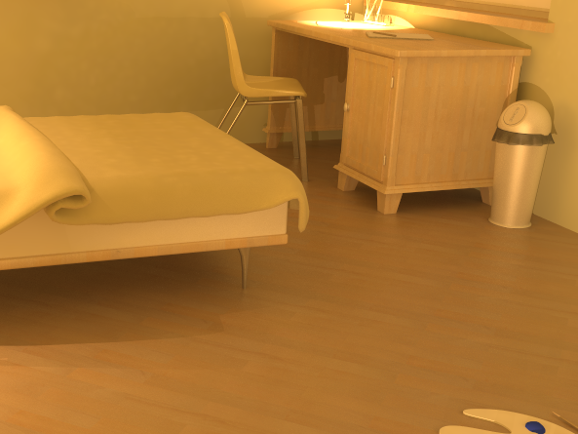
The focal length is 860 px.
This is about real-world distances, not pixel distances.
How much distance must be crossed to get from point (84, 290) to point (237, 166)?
26.0 inches

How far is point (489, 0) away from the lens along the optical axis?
4426 mm

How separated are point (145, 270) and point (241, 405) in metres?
0.99

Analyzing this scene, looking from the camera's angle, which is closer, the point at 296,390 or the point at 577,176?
the point at 296,390

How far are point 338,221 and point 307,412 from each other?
165 cm

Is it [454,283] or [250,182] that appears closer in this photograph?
[250,182]

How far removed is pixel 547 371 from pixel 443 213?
154 centimetres

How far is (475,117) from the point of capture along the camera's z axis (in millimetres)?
3976

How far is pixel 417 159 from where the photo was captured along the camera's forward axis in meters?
3.91

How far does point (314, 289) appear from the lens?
2990mm

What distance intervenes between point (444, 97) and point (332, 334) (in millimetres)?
1608

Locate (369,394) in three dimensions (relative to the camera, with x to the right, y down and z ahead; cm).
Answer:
(21, 47, 230)

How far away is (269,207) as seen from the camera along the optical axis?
2.75 meters

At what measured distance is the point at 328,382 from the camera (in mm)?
2344

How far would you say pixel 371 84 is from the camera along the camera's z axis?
3.92 m

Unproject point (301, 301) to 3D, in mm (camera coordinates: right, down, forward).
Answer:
(42, 282, 2877)

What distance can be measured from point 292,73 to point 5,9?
1.60m

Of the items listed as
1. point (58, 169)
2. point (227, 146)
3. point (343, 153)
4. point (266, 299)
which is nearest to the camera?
point (58, 169)

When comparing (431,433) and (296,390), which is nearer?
(431,433)

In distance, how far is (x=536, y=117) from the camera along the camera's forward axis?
3668 mm

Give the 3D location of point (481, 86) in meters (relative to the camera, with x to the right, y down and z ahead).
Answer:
(0.85, -0.58, 3.94)

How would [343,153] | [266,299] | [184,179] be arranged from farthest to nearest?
[343,153]
[266,299]
[184,179]

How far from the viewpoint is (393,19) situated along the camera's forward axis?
15.8 feet
